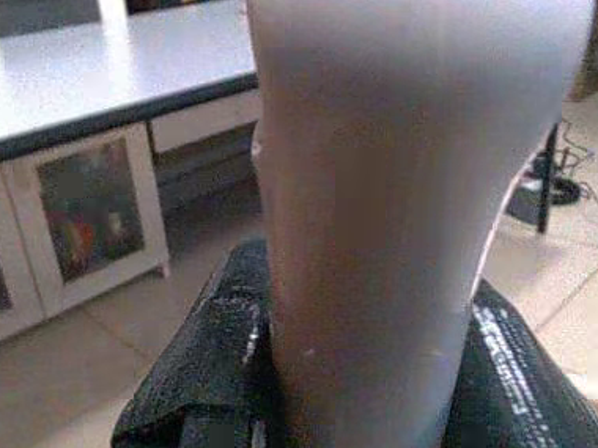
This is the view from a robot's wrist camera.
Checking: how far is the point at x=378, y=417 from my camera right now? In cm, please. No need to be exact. Roughly 6 cm from the viewpoint.
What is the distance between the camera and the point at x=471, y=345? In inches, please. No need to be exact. The camera is 3 in from the point at x=471, y=345.
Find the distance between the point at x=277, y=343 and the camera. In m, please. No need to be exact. It's 0.07 m away.
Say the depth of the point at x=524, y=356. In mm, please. 68 mm, roughly.
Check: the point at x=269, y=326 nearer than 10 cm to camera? Yes
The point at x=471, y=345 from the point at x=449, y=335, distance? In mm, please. It's about 11 mm.
